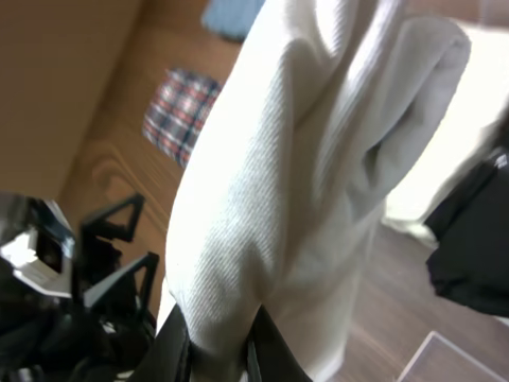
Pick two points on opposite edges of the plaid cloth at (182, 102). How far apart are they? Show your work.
True size ~ 13.6 cm
Edges: (161, 149), (195, 74)
Apparent size = sqrt((195 - 161)**2 + (149 - 74)**2) = 82 px
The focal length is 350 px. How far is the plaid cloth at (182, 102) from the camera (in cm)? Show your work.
Depth = focal length * true size / apparent size = 350 * 13.6 / 82 = 58.0 cm
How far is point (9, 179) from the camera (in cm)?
78.7
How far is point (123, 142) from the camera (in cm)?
74.4
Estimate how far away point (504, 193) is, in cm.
25.1
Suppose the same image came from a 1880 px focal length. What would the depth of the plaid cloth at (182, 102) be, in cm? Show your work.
Depth = focal length * true size / apparent size = 1880 * 13.6 / 82 = 311.8 cm
